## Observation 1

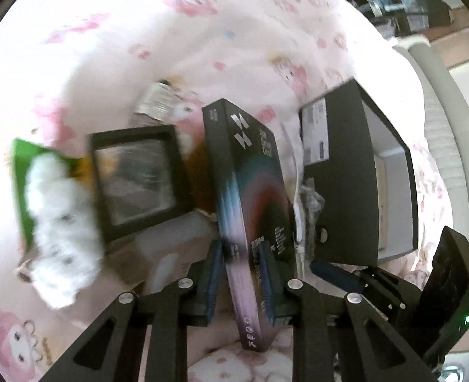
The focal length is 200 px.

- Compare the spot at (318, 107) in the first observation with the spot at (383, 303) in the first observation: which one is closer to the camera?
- The spot at (383, 303) in the first observation
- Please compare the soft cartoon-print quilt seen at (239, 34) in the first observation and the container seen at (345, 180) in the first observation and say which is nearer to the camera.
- The container
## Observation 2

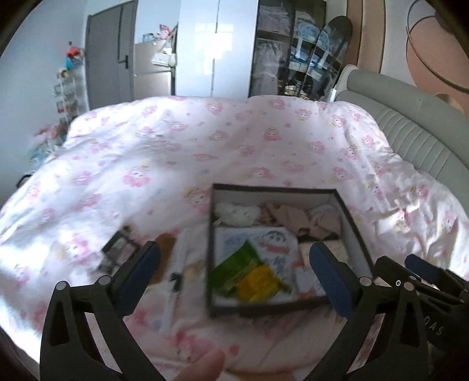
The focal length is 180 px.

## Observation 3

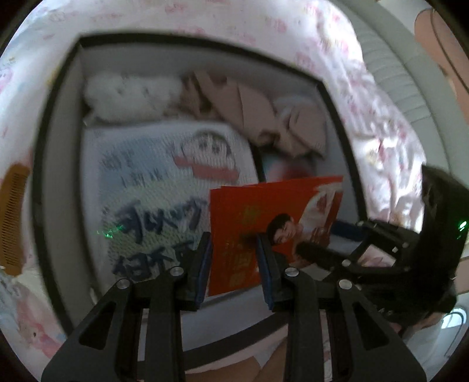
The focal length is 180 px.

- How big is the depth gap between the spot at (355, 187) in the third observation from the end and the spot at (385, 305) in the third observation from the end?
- Around 8.1 centimetres
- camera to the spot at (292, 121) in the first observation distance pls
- Around 26.8 centimetres
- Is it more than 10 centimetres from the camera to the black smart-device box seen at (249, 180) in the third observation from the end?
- Yes
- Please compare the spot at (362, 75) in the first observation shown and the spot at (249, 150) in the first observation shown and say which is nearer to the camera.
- The spot at (249, 150) in the first observation shown
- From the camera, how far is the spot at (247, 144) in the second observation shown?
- Around 71.6 centimetres
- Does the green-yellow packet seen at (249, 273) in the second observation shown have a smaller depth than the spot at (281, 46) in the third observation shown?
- Yes
